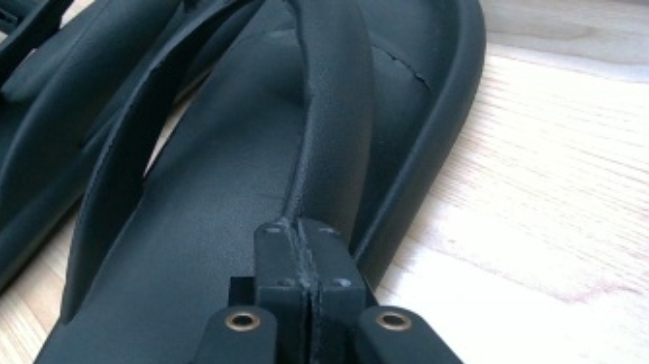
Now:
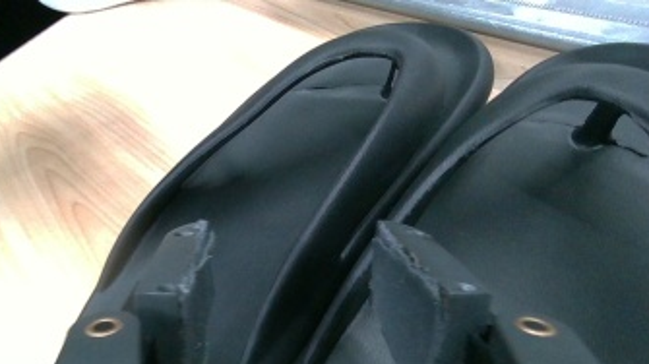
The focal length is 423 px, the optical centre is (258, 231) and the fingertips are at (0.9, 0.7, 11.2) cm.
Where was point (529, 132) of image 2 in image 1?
[276, 40]
